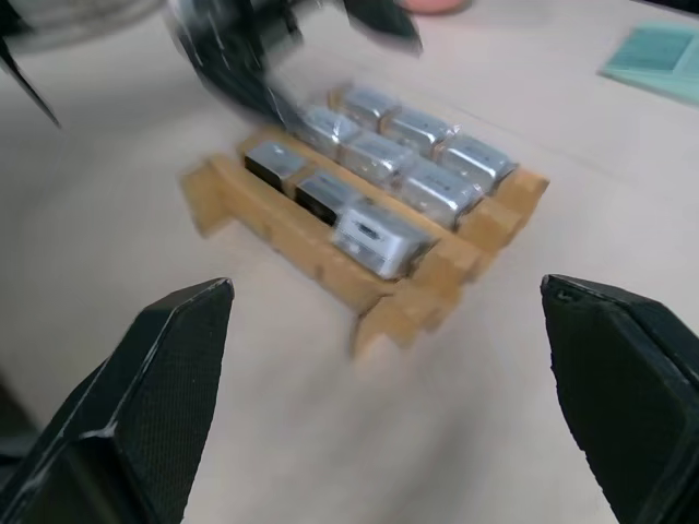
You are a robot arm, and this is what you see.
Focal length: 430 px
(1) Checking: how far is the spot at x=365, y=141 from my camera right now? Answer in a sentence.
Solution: That's 0.285 meters.
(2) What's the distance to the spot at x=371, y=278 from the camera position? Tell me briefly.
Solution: Roughly 0.231 meters.
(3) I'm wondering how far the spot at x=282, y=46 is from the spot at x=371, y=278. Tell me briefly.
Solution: Roughly 0.145 meters in a straight line.
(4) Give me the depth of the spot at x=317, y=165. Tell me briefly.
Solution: About 0.278 meters from the camera.
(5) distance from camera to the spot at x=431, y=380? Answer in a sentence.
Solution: It's roughly 0.230 meters from the lens.
